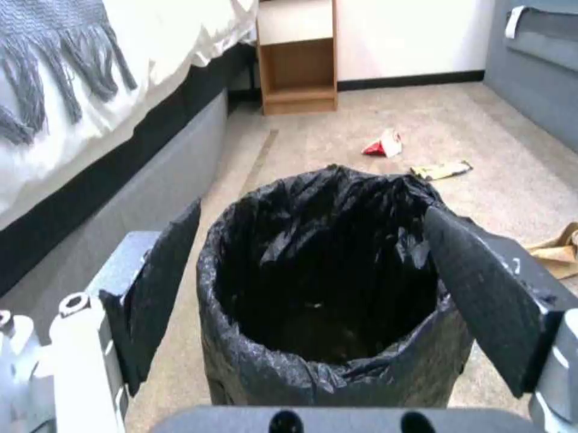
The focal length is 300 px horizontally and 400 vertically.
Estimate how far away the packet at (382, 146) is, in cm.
105.0
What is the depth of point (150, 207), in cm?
75.5
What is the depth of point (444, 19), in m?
1.600
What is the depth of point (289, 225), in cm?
41.1
